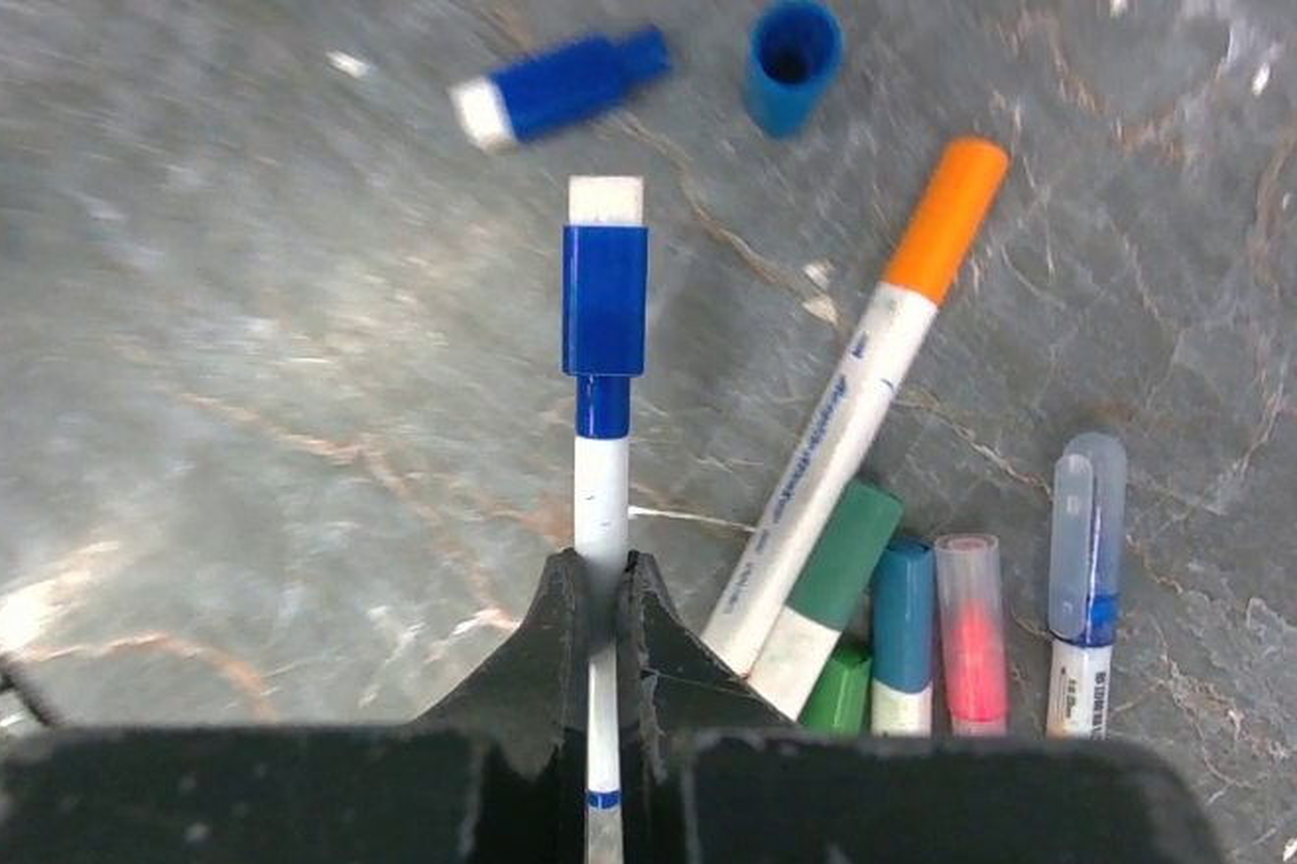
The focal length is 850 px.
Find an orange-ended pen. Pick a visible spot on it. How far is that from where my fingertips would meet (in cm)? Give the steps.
Where the fingertips would meet: at (608, 571), depth ≈ 15.0 cm
Orange-ended pen: at (890, 333), depth ≈ 16.7 cm
Forward = object depth − fingertip depth = 16.7 − 15.0 = 1.7 cm
Right of the fingertips ≈ 5.5 cm
Down from the fingertips ≈ -4.5 cm
Total distance = √(forward² + right² + down²) = √(1.7² + 5.5² + (-4.5)²) = 7.3 cm
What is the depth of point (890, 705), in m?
0.182
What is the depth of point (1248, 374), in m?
0.172
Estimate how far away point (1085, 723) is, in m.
0.178
